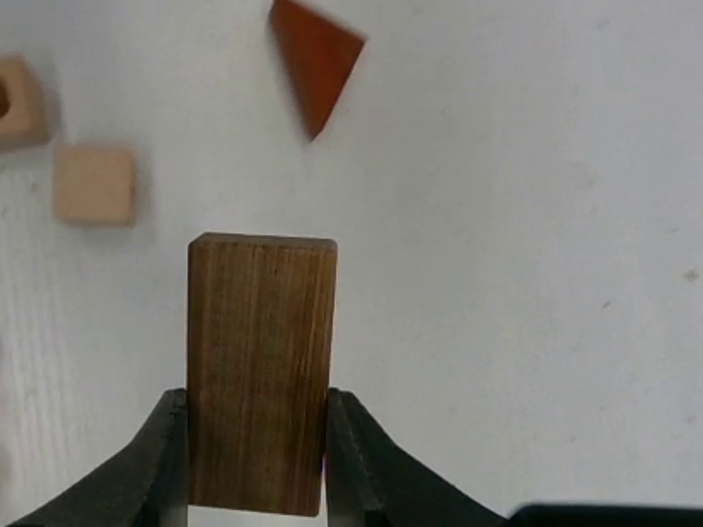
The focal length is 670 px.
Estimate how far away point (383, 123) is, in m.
0.29
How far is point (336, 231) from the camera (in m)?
0.29
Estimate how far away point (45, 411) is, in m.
0.28
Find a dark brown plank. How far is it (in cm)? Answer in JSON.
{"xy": [261, 374], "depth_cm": 13.8}
